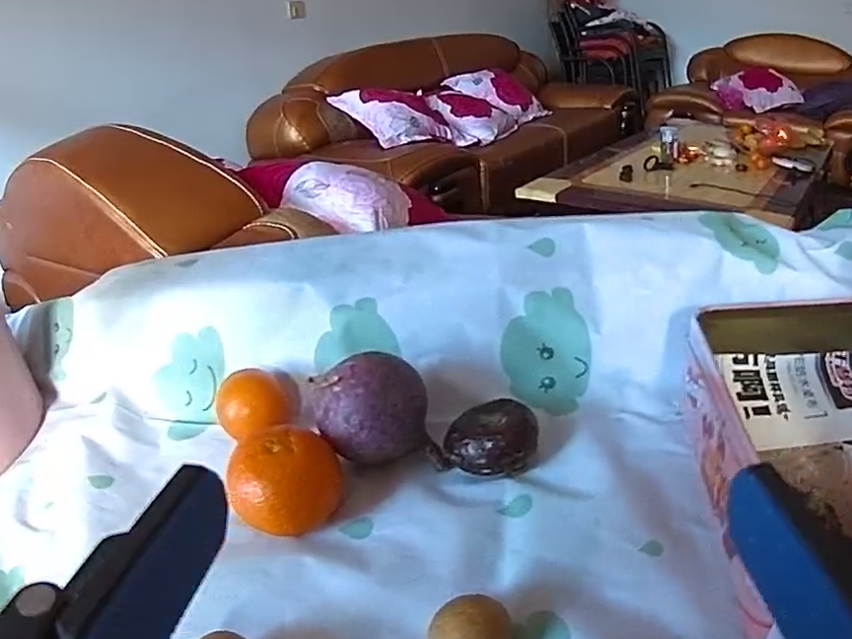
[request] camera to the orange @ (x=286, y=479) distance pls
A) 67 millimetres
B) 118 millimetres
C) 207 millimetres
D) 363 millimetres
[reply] C
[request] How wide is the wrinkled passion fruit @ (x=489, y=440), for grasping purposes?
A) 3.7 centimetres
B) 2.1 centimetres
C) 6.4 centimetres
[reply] A
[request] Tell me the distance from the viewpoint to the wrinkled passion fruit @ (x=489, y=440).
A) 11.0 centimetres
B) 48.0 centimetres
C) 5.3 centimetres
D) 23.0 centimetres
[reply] D
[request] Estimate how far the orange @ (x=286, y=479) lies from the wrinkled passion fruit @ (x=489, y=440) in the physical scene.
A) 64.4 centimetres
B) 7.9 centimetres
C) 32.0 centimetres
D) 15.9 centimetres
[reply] B
